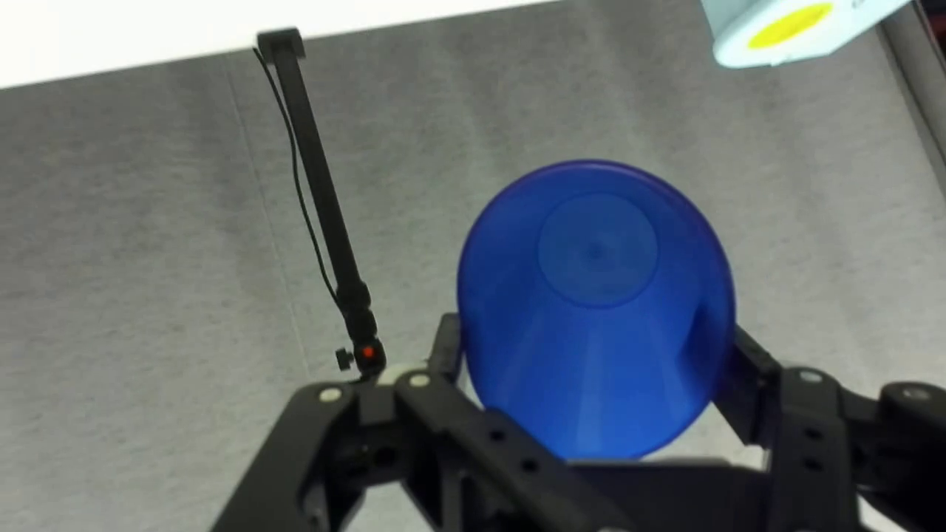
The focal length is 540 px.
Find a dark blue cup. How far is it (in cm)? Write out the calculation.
Location: (595, 311)
Edge pixels: (458, 309), (734, 309)
Apparent size = 734 - 458 = 276 px
Physical size ~ 7.4 cm
Depth = focal length * physical size / apparent size = 540 * 7.4 / 276 = 14.5 cm
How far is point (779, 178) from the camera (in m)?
1.142
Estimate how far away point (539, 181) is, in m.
0.153
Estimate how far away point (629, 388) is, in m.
0.152
